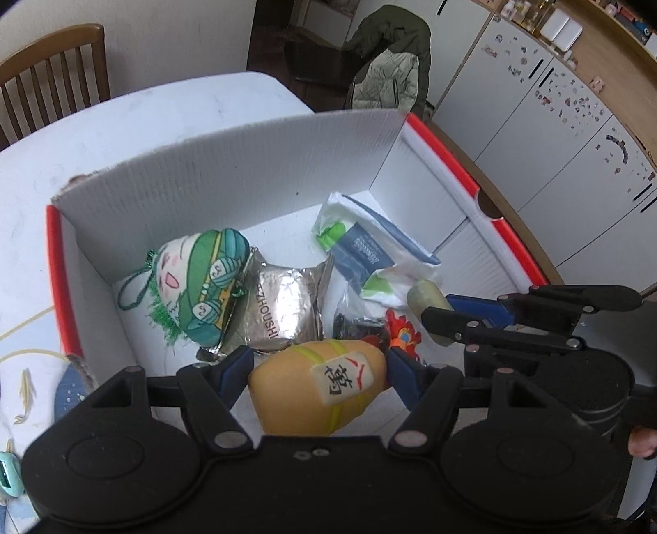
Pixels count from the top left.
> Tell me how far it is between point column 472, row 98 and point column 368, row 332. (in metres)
roughly 1.79 metres
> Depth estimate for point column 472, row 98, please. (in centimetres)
138 centimetres from the camera.
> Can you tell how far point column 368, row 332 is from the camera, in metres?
0.22 metres or so.
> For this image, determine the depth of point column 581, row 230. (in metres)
The camera is 1.18 metres from point column 581, row 230.
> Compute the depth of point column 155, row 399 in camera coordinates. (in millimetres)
Somewhere near 83 millimetres.
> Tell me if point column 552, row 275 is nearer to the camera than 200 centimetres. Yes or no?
yes
